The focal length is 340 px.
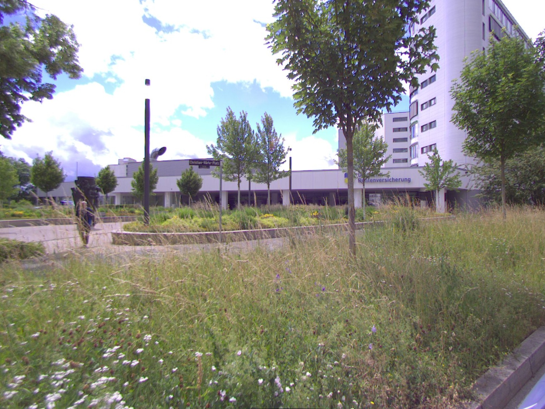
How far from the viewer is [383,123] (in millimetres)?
5664

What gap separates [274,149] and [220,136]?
12.1ft

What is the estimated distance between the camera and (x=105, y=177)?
3753 cm

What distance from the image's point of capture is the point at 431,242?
6.73 metres

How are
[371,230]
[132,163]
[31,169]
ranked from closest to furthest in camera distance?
[371,230] → [31,169] → [132,163]

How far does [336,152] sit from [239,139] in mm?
6147

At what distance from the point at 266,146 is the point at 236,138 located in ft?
10.4

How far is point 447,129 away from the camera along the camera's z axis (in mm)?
45512

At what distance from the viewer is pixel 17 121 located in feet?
38.6

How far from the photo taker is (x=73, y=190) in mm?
23035

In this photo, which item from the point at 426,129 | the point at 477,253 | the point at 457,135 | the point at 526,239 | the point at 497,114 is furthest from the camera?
the point at 426,129

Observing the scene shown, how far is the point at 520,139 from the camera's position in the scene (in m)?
10.3

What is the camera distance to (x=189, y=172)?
42.7m

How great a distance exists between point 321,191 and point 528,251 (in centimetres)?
4822

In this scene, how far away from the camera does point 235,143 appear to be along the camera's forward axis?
65.3 ft

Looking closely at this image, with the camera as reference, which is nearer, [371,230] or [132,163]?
[371,230]

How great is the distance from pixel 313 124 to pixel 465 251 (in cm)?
361

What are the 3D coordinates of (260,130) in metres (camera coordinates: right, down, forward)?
(-0.81, -4.90, 23.21)

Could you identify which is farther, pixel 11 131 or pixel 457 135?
pixel 457 135

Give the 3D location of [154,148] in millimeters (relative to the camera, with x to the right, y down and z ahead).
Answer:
(-22661, -10382, 66409)

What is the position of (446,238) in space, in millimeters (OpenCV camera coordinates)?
(3892, 737, 7372)

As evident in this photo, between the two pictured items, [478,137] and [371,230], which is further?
[478,137]

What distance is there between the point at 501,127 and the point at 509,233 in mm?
4609
